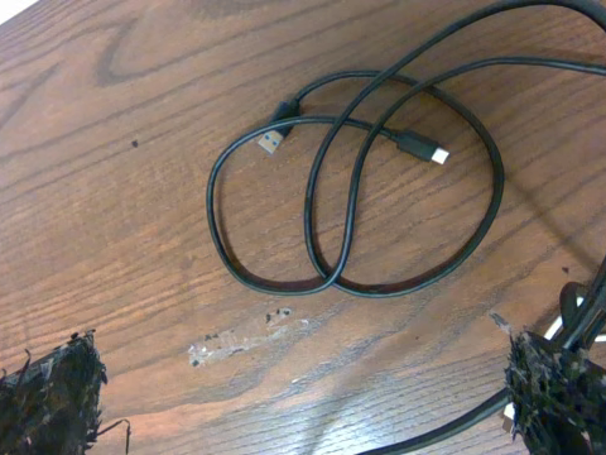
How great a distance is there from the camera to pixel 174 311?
265 mm

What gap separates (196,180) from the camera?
0.886 feet

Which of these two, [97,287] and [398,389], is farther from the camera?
[97,287]

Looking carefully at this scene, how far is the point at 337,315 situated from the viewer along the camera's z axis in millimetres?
235

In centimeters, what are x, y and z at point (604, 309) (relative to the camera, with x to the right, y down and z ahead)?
(14.1, 3.8, 19.3)

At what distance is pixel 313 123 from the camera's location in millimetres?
251

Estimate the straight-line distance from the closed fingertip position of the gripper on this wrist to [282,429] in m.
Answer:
0.17

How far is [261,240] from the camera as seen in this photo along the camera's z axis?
9.95 inches

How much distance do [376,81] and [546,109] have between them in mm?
91

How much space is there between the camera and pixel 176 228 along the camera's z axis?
27.1 cm

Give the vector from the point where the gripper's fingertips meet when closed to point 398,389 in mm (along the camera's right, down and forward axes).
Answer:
(53, 53, 127)

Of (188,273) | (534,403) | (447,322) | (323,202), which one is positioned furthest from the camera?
(188,273)

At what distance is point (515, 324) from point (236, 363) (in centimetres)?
15.7

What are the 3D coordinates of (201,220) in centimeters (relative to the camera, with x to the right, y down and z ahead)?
(-6.6, -0.5, 26.6)

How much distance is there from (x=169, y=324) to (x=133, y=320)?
0.03 metres

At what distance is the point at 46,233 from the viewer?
0.30 metres

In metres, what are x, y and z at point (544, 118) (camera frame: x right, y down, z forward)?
(0.127, -0.057, 0.215)

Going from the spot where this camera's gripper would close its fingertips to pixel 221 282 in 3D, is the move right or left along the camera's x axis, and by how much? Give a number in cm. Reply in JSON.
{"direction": "left", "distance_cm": 4.9}

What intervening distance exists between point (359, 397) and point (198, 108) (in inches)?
8.18

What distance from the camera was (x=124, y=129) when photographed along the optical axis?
0.953 feet

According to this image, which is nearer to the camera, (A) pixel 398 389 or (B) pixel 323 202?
(A) pixel 398 389

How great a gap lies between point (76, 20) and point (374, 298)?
30.8 centimetres

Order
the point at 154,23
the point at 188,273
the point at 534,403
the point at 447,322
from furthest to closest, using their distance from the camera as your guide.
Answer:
1. the point at 154,23
2. the point at 188,273
3. the point at 447,322
4. the point at 534,403

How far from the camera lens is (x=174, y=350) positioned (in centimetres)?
26.2

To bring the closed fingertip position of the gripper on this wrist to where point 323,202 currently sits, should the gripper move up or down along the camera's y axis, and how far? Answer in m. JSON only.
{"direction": "up", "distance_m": 0.049}

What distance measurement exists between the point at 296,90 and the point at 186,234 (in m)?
0.12

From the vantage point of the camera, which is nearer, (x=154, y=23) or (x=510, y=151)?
(x=510, y=151)
